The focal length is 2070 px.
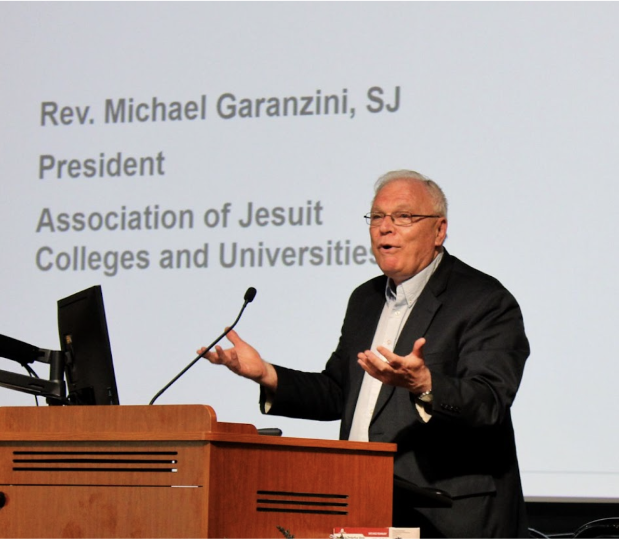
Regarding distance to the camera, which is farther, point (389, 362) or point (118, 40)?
point (118, 40)

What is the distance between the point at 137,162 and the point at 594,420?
2.58 metres

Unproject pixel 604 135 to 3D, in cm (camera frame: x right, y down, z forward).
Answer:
(112, -51, 785)

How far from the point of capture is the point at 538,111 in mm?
8062

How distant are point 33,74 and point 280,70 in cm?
133

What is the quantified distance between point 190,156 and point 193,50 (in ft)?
1.69

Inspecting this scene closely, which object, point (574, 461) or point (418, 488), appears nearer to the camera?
point (418, 488)

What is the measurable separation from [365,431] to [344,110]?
299 centimetres

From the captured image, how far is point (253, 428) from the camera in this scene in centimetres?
434

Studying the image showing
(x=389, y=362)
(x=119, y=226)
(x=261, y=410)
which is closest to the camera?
(x=389, y=362)

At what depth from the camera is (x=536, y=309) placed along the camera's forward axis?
7.76 meters

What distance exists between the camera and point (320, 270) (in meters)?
8.37

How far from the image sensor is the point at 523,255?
787cm

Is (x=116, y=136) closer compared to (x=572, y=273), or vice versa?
(x=572, y=273)

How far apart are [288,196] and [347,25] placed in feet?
2.52

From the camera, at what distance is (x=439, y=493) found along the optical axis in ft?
16.2

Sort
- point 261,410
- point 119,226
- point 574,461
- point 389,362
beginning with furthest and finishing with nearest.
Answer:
point 119,226
point 574,461
point 261,410
point 389,362

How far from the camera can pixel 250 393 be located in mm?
8375

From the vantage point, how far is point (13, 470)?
15.0 feet

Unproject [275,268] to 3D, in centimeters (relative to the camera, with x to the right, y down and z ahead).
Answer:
(-14, -1, 848)

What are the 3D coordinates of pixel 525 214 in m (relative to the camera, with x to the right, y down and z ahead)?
(0.83, -0.21, 7.93)

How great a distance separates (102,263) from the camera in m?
8.91

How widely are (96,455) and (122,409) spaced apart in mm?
116
